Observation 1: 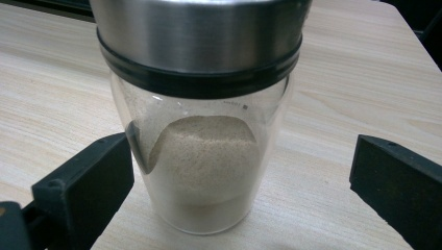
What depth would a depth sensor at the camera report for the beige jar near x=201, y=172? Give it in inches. 3.1
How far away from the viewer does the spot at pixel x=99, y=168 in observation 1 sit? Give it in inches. 2.6
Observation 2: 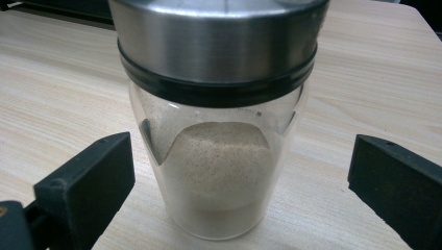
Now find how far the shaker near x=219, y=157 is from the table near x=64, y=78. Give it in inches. 8.4
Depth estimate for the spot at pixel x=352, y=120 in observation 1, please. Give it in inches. 7.3
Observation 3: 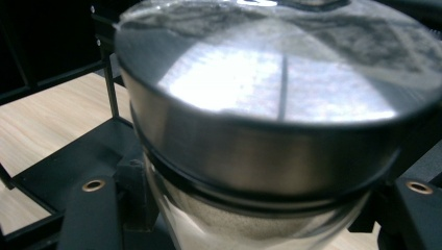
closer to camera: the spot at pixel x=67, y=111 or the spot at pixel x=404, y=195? spot at pixel x=404, y=195
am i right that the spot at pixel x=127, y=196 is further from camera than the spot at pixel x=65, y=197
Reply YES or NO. NO
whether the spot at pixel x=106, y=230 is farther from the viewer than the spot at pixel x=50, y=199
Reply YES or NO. NO
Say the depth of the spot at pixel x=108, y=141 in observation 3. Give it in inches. 15.8
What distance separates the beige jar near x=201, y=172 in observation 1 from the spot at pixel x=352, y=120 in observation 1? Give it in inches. 6.3
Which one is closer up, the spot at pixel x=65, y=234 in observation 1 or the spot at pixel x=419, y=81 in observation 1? spot at pixel x=65, y=234 in observation 1
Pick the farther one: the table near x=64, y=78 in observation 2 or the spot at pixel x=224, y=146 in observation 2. table near x=64, y=78 in observation 2
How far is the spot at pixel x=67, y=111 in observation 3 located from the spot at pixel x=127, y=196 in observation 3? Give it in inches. 19.0
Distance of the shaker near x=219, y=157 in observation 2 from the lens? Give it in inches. 2.8
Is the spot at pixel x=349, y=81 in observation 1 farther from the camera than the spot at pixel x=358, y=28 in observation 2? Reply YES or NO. NO
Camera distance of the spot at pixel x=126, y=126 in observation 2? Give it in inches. 6.9
